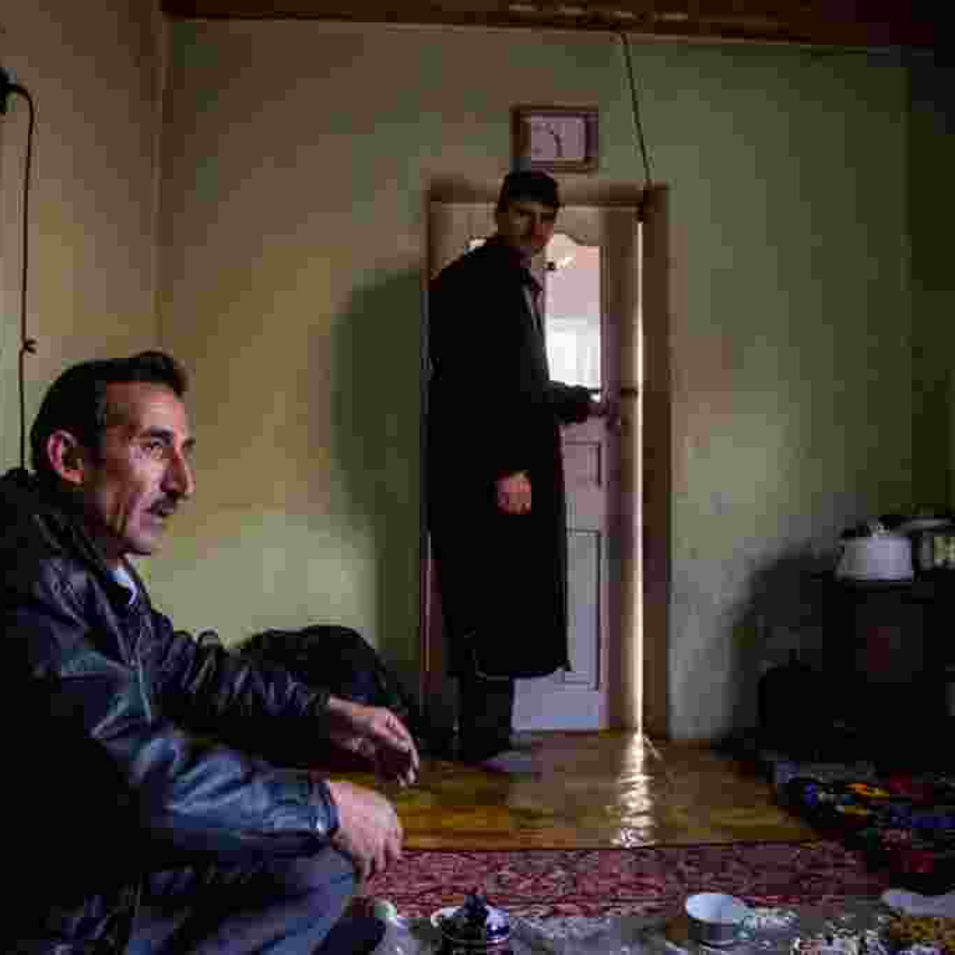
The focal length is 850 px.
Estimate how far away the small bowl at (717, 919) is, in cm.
153.7
